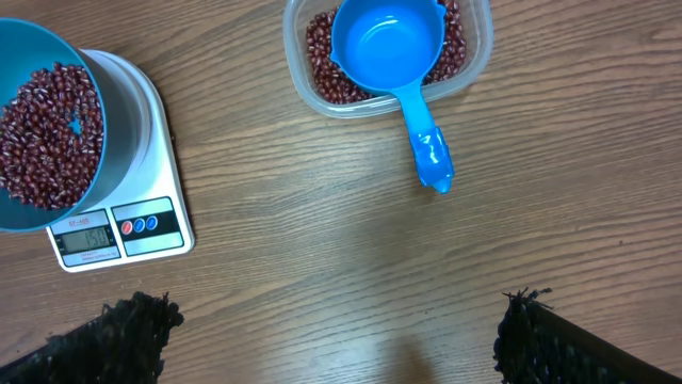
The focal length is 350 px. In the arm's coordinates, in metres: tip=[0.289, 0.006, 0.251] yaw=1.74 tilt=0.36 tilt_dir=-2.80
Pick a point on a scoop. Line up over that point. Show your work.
Scoop: pixel (389, 48)
Going straight down, the gripper lands at: (356, 207)
Offset right in the image ≈ 0.029 m
Offset up in the image ≈ 0.146 m
Image right, in the arm's axes = (cos(yaw), sin(yaw)) = (cos(1.74), sin(1.74)) = (-0.168, 0.986)
Image up, in the arm's axes = (-sin(yaw), cos(yaw)) = (-0.986, -0.168)
Move = offset right × image right + offset up × image up = 0.029 × (-0.168, 0.986) + 0.146 × (-0.986, -0.168) = (-0.149, 0.004) m
Target = tip + move = (0.289, 0.006) + (-0.149, 0.004) = (0.140, 0.010) m
Distance to move = √((-0.149)² + 0.004²) = 0.149 m
Lined up to begin with (within 0.02 m)? 0.149 ≥ 0.02, so no
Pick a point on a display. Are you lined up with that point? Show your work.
Display: pixel (87, 240)
Going straight down, the gripper lands at: (356, 207)
Offset right in the image ≈ -0.283 m
Offset up in the image ≈ -0.038 m
Image right, in the arm's axes = (cos(yaw), sin(yaw)) = (cos(1.74), sin(1.74)) = (-0.168, 0.986)
Image up, in the arm's axes = (-sin(yaw), cos(yaw)) = (-0.986, -0.168)
Move = offset right × image right + offset up × image up = -0.283 × (-0.168, 0.986) + (-0.038) × (-0.986, -0.168) = (0.085, -0.273) m
Target = tip + move = (0.289, 0.006) + (0.085, -0.273) = (0.374, -0.267) m
Distance to move = √(0.085² + (-0.273)²) = 0.286 m
Lined up (within 0.02 m)? 0.286 ≥ 0.02, so no
